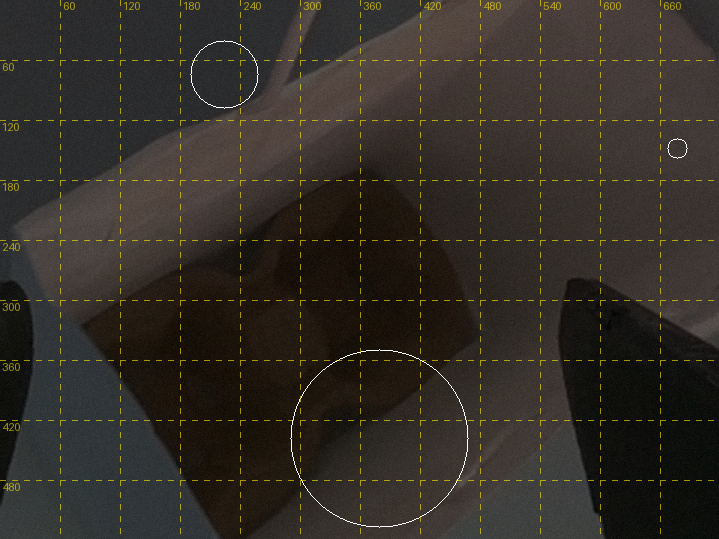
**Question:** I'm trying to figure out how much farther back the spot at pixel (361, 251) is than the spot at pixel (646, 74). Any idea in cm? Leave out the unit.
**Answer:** 17.5

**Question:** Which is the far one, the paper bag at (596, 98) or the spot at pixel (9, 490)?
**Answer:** spot at pixel (9, 490)

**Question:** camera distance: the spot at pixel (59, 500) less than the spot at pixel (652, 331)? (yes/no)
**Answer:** No

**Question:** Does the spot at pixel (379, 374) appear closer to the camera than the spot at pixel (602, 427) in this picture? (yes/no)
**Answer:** No

